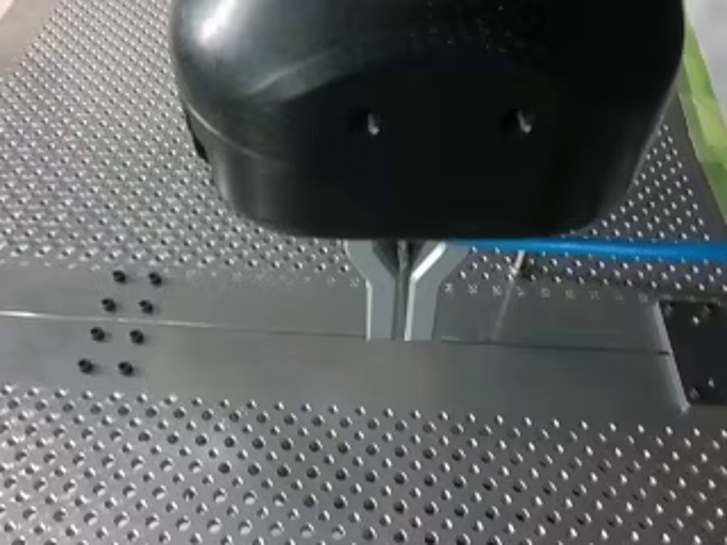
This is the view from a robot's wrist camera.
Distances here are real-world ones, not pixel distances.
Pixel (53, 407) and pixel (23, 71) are 449mm apart.
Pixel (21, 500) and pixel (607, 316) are 454mm apart.
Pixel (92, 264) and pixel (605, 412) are 428mm apart.
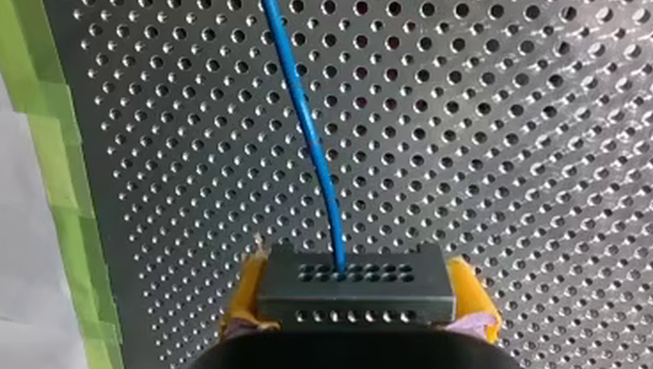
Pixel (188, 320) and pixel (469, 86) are 323mm apart.
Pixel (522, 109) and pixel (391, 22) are 101mm apart.
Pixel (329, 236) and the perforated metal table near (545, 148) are 170mm apart.
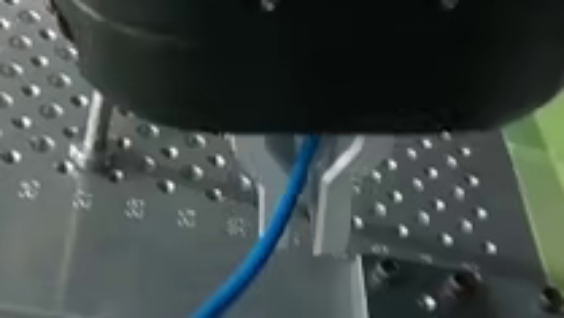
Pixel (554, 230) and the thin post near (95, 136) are 207mm apart.
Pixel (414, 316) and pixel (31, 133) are 164mm apart.
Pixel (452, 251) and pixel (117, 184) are 140mm apart.
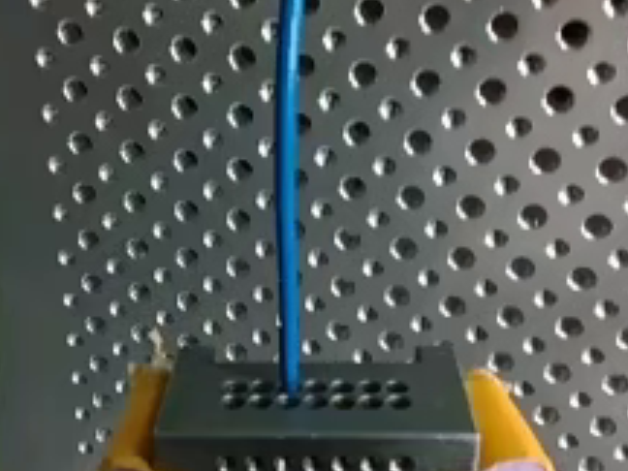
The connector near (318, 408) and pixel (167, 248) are 230mm apart.
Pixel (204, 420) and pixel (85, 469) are 319mm apart.
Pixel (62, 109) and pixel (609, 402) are 222mm apart.
